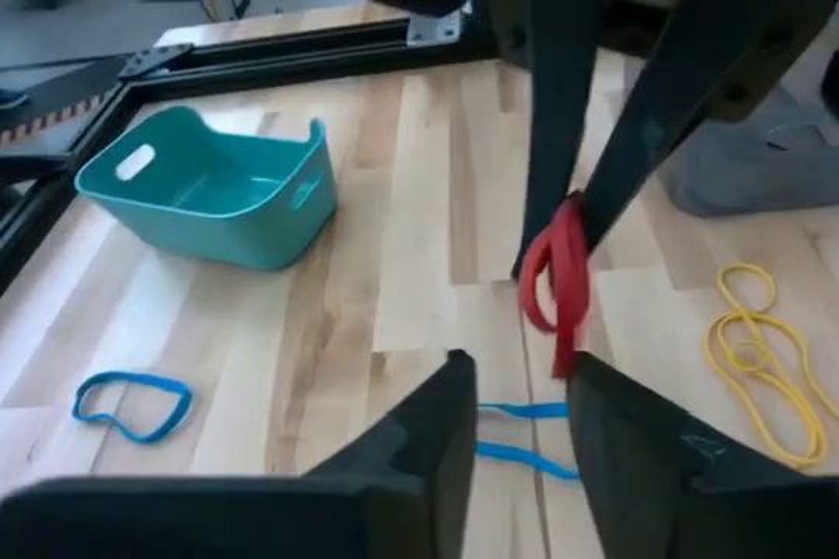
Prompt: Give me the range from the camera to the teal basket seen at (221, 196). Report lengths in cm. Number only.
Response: 39.2

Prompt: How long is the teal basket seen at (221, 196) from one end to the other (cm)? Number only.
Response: 16.5

